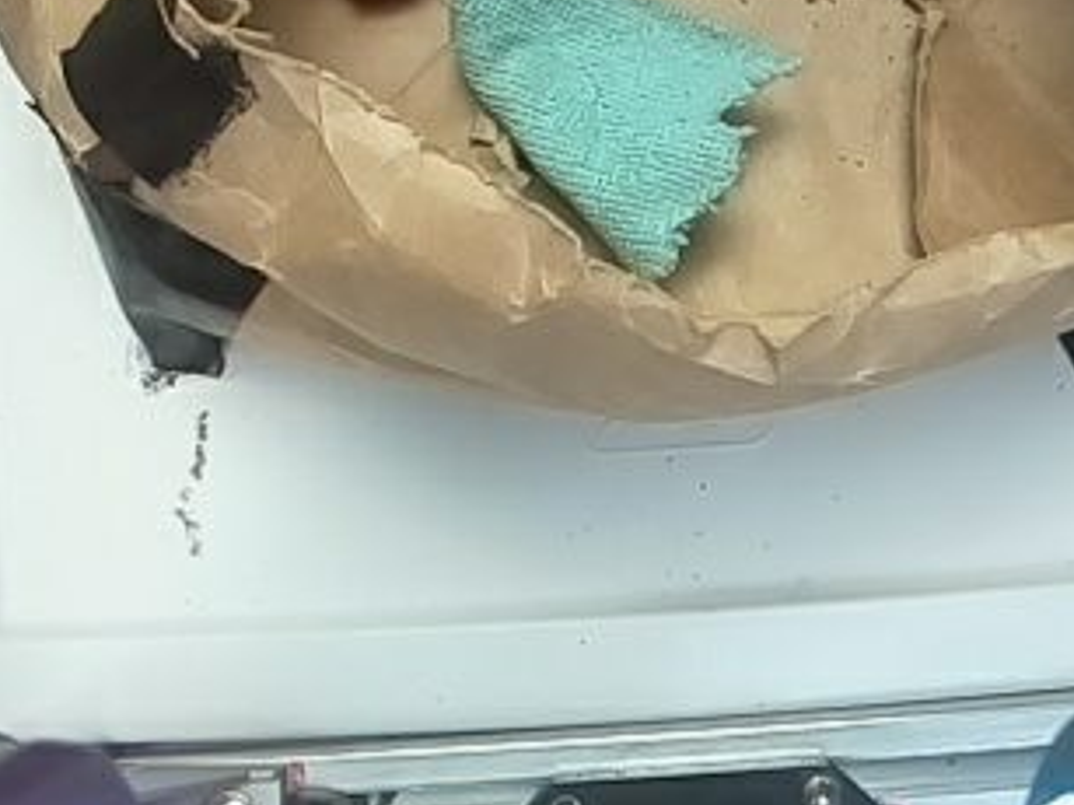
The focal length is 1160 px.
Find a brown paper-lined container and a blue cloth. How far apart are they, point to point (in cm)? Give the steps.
Brown paper-lined container: at (1061, 43), depth ≈ 29.4 cm
Blue cloth: at (610, 85), depth ≈ 27.3 cm
Difference in the image plane ≈ 12.0 cm
Depth difference = 29.4 - 27.3 = 2.1 cm
Straight-line distance = sqrt(difference in the image plane^2 + depth difference^2) = sqrt(12.0^2 + 2.1^2) = 12.2 cm
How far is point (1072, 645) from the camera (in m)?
0.284
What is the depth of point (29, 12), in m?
0.189
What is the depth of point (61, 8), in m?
0.185
